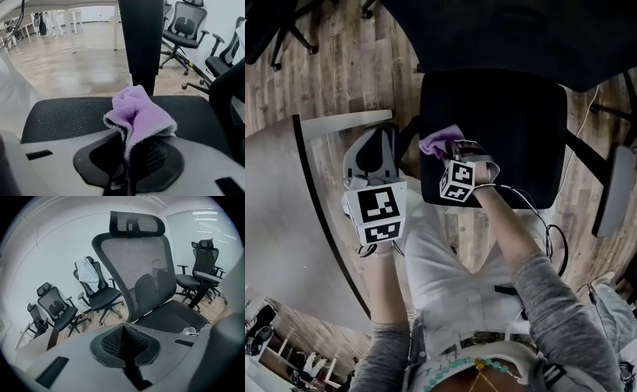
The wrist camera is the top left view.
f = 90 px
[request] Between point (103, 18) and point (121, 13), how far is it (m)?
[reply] I get 5.282 meters.
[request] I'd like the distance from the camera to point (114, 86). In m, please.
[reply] Point (114, 86) sits about 0.836 meters away.
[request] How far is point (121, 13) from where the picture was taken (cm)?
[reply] About 7.4 centimeters from the camera.
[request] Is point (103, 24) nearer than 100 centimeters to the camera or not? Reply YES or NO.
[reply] NO
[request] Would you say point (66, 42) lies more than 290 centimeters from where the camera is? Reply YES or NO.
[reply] NO
